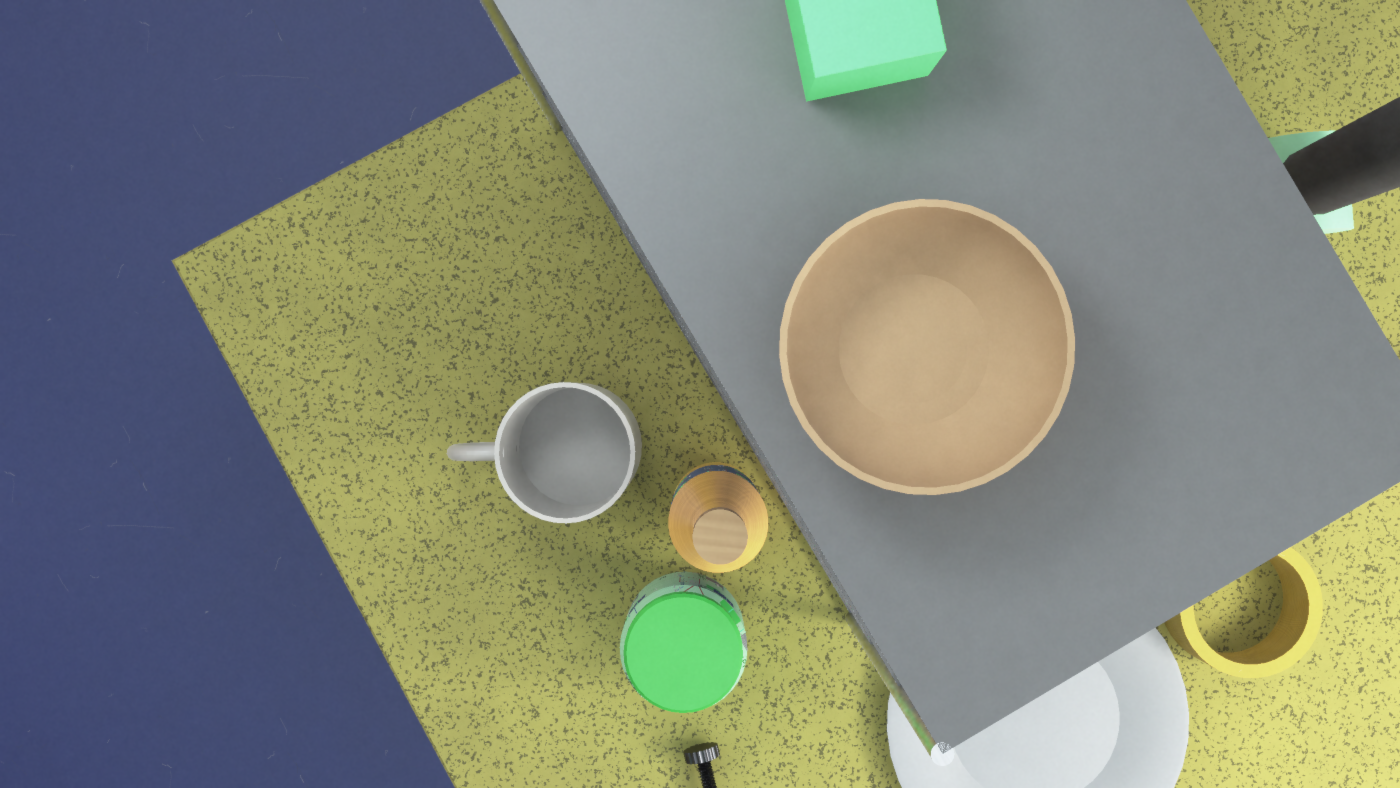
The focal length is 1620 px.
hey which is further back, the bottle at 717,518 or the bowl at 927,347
The bottle.
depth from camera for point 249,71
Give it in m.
1.797 meters.
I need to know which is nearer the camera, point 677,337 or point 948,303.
Point 948,303.
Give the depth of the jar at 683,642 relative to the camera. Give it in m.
1.011 meters.
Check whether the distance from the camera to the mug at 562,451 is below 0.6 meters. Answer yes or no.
No.
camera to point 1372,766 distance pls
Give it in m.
1.112 meters.
